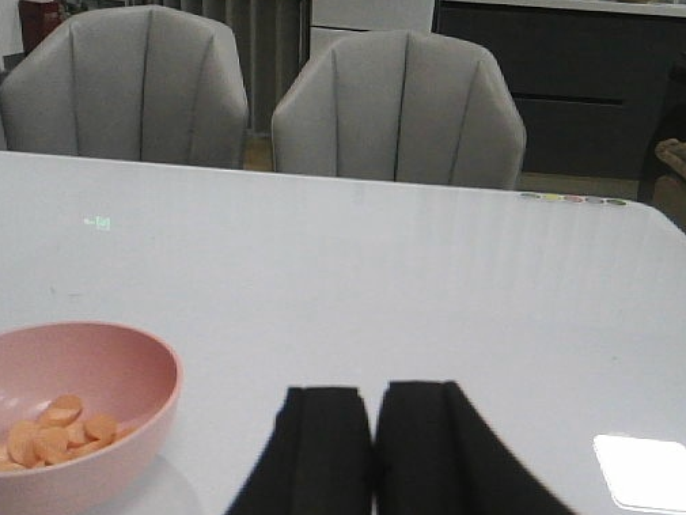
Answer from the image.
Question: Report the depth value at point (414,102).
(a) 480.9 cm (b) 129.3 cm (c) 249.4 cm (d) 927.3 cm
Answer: (b)

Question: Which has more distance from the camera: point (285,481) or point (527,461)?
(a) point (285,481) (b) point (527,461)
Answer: (b)

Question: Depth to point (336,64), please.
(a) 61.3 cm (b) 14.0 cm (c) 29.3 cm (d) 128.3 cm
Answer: (d)

